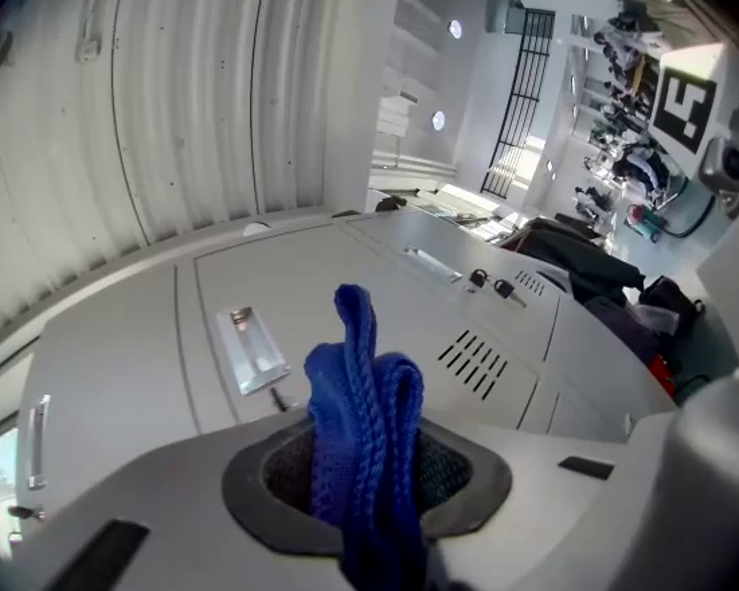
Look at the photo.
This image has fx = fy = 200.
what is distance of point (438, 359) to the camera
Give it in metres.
0.190

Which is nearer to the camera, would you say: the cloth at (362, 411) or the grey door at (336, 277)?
cloth

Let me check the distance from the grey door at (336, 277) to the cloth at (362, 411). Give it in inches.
8.4

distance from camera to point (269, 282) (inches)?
9.4

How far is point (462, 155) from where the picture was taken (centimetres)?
521.6

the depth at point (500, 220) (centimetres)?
436.0

